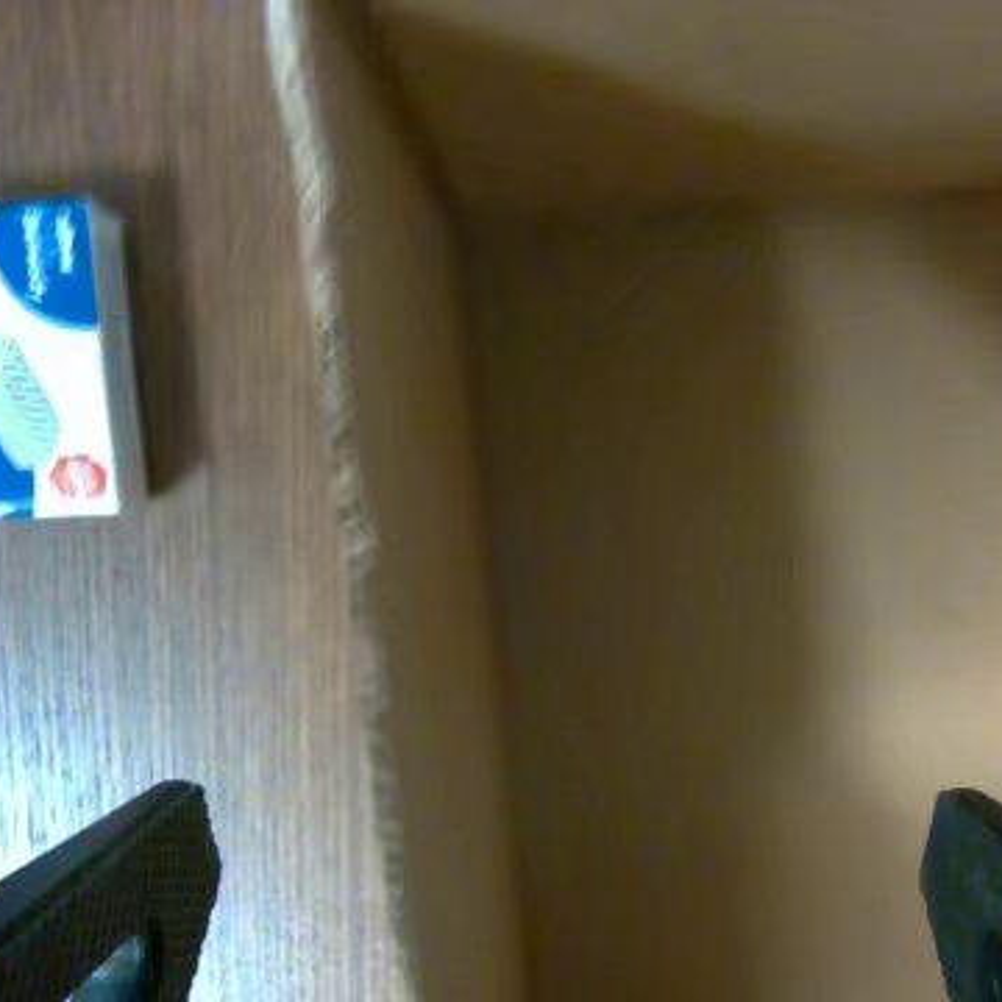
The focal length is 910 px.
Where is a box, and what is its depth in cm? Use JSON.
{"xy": [15, 260], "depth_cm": 14.6}
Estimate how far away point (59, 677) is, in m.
0.169
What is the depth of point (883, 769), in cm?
17.8
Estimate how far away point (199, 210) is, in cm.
16.0
